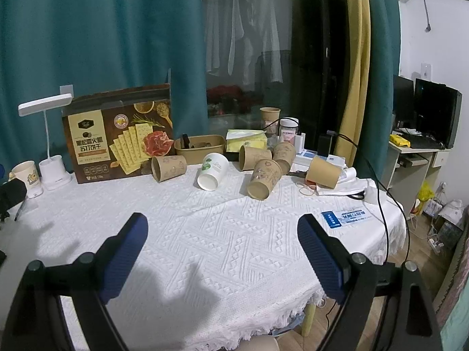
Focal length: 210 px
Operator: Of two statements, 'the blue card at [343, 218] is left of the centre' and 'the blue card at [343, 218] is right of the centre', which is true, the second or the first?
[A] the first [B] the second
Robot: [B]
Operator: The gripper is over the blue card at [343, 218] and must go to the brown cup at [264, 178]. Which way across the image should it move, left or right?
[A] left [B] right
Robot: [A]
